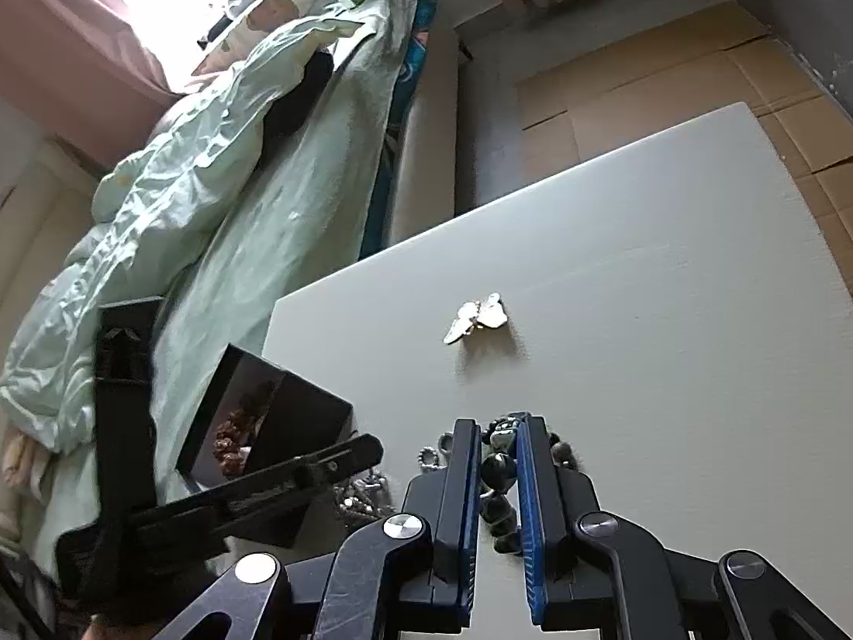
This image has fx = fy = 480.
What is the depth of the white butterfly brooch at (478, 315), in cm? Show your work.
Physical size ≈ 3.5 cm
Opposite edges: (450, 326), (503, 307)
Size in the image = √((503 − 450)² + (326 − 307)²) = 56 px
Distance from the camera = focal length × physical size ÷ size in the image = 480 × 3.5 ÷ 56 = 30.0 cm
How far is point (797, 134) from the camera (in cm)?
69.6
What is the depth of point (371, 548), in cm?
7.3
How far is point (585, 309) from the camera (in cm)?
24.9
